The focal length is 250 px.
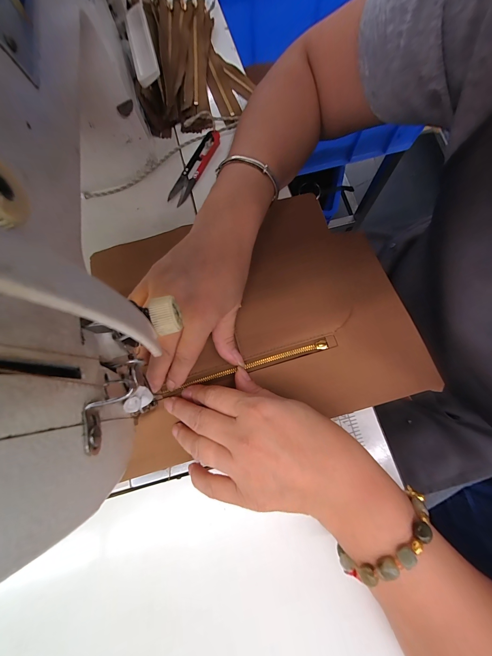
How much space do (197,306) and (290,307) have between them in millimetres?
102

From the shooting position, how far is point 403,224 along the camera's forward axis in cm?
119.2

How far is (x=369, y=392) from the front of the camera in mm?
232

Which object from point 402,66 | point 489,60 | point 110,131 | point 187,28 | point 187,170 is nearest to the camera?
point 489,60

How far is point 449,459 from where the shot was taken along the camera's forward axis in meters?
0.338

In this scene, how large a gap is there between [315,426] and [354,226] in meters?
0.975

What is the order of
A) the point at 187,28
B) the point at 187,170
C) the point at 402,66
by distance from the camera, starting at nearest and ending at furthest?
the point at 402,66, the point at 187,170, the point at 187,28

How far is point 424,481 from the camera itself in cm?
32.8

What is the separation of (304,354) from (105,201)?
291 millimetres

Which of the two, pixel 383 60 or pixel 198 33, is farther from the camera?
pixel 198 33

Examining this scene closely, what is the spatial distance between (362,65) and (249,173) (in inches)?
5.16

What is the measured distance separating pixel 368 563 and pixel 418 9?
1.248 feet

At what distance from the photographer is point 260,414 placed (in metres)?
0.184

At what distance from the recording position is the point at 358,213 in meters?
0.923

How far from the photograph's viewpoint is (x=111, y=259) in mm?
284

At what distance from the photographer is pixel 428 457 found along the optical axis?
1.123ft

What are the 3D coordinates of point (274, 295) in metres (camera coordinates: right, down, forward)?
(0.029, -0.033, 0.260)

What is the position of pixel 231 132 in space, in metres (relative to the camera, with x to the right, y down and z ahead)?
(-0.018, -0.245, 0.319)

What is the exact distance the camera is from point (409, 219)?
118.3 centimetres

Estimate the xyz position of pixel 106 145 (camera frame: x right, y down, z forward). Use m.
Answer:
(-0.145, -0.190, 0.265)

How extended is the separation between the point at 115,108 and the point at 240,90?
0.600 feet

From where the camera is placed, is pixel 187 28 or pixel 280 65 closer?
pixel 280 65
